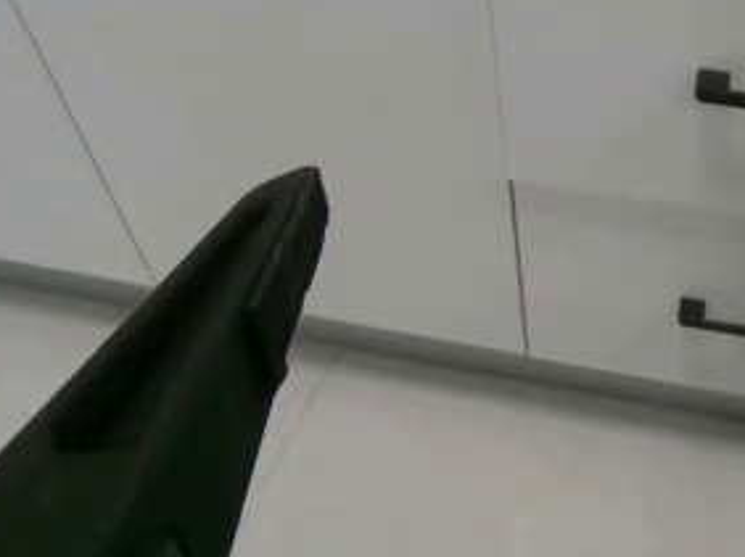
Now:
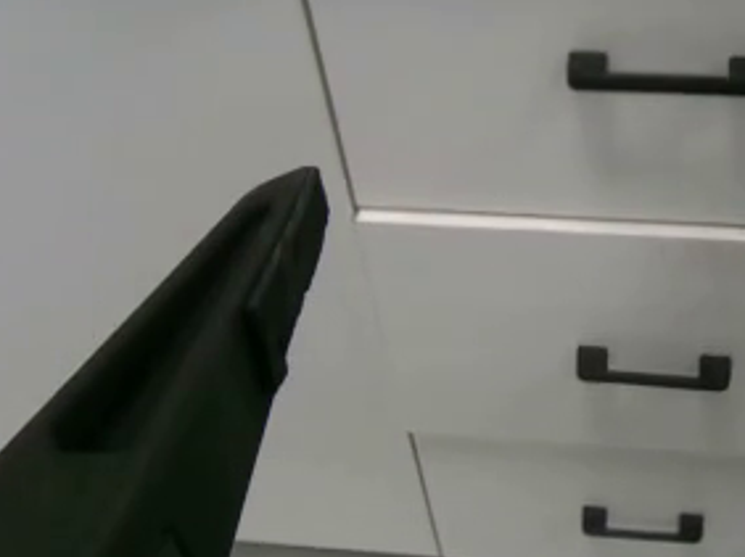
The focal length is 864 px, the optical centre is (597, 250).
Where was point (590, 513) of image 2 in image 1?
[688, 305]
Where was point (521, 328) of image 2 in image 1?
[639, 44]
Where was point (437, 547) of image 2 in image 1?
[523, 339]
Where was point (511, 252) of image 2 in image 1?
out of view
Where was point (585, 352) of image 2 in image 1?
[704, 75]
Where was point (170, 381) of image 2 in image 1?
on the gripper
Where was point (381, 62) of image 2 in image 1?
out of view
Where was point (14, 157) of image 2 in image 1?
out of view
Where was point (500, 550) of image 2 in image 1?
[588, 349]
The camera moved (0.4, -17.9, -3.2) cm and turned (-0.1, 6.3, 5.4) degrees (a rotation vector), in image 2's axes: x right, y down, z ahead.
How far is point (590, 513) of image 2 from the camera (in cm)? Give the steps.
In image 1: (688, 305)
Lens distortion: small
Without the rotation = (688, 305) rotated by (0.1, -6.3, -5.4) degrees = (597, 299)
Parallax in y = 299 - 513 = -214 px
Pixels from centre = 299 - 250 = 49 px
Depth = (focal length × move down - pixels from centre × move ahead) / parallax = (864 × (-17.9) - 49 × (-3.2)) / (-214) = (-15465.6 - (-156.8)) / (-214) = -15308.8 / (-214) = 71.5 cm
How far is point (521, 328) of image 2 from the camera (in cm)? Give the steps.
In image 1: (639, 44)
Lens distortion: small
Without the rotation = (639, 44) rotated by (0.1, -6.3, -5.4) degrees = (524, 43)
Parallax in y = 43 - 328 = -285 px
Pixels from centre = 43 - 250 = -207 px
Depth = (focal length × move down - pixels from centre × move ahead) / parallax = (864 × (-17.9) - (-207) × (-3.2)) / (-285) = (-15465.6 - 662.4) / (-285) = -16128 / (-285) = 56.6 cm
